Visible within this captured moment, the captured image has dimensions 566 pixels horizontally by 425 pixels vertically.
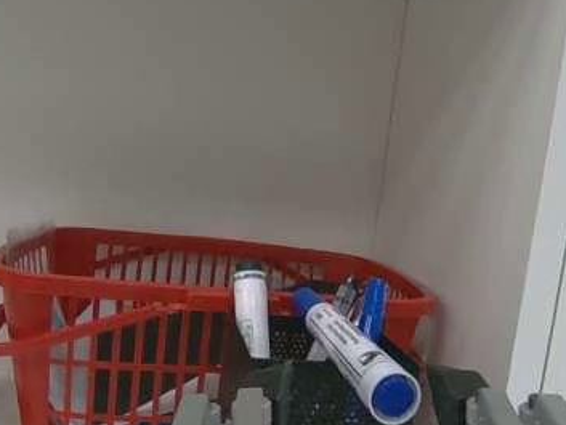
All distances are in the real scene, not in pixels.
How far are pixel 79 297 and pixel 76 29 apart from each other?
24.0 centimetres

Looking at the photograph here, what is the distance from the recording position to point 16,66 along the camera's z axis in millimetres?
462

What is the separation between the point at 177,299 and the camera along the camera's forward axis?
310mm

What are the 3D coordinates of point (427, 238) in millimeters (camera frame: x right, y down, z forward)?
(94, 17, 403)

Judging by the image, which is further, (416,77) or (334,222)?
(334,222)

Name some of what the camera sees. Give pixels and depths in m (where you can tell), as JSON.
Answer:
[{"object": "blue-capped marker", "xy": [356, 358]}, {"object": "red basket", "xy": [148, 332], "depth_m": 0.320}, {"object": "mesh pen cup", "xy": [323, 406]}]

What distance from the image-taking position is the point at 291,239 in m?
0.505

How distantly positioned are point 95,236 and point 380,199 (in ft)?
0.728

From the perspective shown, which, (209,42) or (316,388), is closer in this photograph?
(316,388)

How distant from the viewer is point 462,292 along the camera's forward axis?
0.343 metres

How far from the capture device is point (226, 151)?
1.608 ft

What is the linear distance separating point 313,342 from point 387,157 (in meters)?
0.239

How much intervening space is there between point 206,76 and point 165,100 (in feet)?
0.115

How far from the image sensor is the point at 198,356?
324mm

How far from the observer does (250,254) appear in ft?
1.614

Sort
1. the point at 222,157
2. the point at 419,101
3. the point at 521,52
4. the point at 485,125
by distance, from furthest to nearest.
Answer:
the point at 222,157, the point at 419,101, the point at 485,125, the point at 521,52

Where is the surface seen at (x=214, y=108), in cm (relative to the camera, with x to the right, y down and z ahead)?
(-5.2, -7.9, 48.5)

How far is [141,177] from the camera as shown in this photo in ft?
1.584
